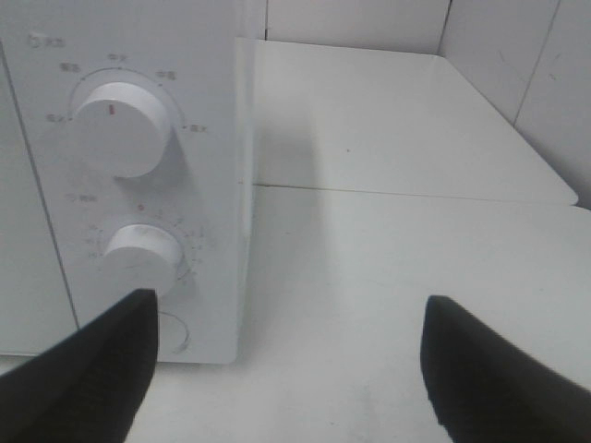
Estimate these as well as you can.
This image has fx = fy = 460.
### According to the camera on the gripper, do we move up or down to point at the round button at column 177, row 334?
Down.

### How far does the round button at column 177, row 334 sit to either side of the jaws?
Left by 3 inches.

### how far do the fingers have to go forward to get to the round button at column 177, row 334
5 inches.

